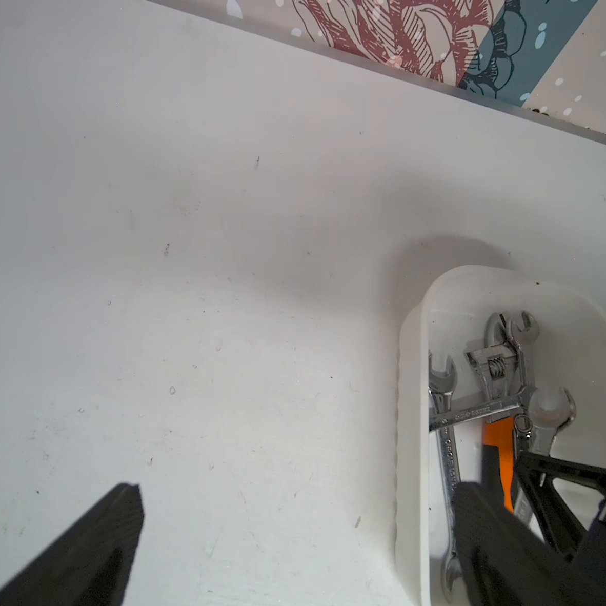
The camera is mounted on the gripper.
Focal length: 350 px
gripper advance to level with the wrench @ (443, 381) = 17.8 centimeters.
left or right the wrench @ (443, 381) = Right.
